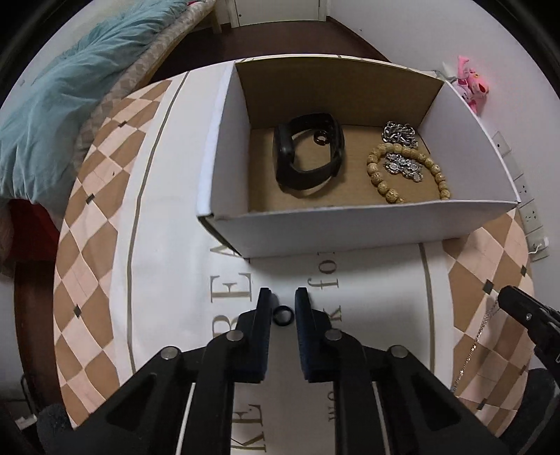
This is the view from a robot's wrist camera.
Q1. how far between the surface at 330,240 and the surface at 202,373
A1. 8.5 centimetres

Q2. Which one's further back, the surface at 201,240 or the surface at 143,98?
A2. the surface at 143,98

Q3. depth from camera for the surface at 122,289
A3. 13.5 centimetres

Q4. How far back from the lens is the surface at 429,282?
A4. 12.7 centimetres

